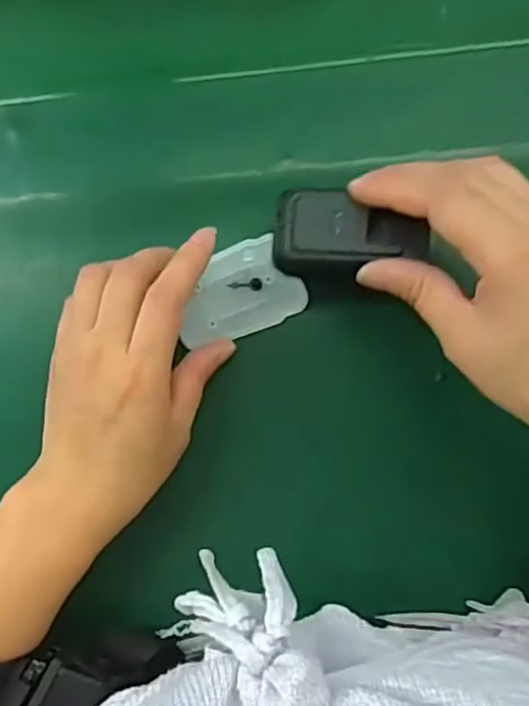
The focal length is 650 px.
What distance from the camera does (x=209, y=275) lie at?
34.4cm

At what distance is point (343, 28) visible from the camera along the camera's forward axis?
1.269 feet

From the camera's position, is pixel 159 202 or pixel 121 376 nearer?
pixel 121 376

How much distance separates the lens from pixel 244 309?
1.138 feet

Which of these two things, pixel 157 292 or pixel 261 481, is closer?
pixel 157 292

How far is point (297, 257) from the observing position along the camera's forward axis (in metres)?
0.309

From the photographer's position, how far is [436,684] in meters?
0.213

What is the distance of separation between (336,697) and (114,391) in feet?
0.492

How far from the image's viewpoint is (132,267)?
29.9 centimetres

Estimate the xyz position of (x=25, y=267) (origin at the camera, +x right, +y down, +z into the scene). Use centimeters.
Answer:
(-12.7, -4.5, 34.0)

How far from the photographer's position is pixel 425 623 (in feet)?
1.127

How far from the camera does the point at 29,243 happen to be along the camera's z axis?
33.8 centimetres

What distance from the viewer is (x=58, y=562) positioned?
28.3 cm

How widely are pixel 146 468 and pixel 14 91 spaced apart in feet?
0.788

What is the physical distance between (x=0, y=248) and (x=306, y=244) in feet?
0.525

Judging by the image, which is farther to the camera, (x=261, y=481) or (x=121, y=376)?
(x=261, y=481)

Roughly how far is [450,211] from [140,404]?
0.148 meters

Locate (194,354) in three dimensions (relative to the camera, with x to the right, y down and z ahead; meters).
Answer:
(-0.036, 0.001, 0.327)

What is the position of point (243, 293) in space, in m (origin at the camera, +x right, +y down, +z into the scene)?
(-0.012, -0.030, 0.347)

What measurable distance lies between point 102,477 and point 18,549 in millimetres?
50

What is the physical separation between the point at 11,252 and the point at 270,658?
0.243m
